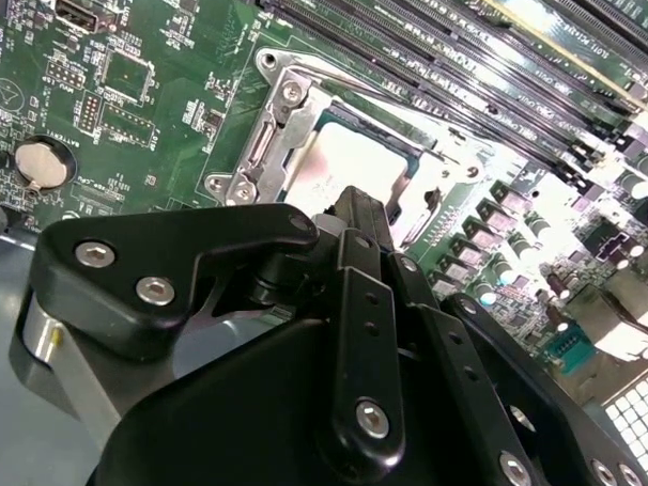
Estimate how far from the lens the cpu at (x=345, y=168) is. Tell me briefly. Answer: The cpu at (x=345, y=168) has a depth from the camera of 6.7 in.
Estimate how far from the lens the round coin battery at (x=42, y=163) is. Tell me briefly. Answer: The round coin battery at (x=42, y=163) has a depth from the camera of 6.8 in.
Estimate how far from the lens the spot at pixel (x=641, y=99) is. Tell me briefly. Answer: The spot at pixel (x=641, y=99) has a depth from the camera of 6.4 in.
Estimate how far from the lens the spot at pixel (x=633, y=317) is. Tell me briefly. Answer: The spot at pixel (x=633, y=317) has a depth from the camera of 7.6 in.
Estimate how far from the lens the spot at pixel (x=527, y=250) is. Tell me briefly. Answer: The spot at pixel (x=527, y=250) has a depth from the camera of 7.6 in.
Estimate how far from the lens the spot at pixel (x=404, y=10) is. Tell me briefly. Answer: The spot at pixel (x=404, y=10) has a depth from the camera of 5.7 in.
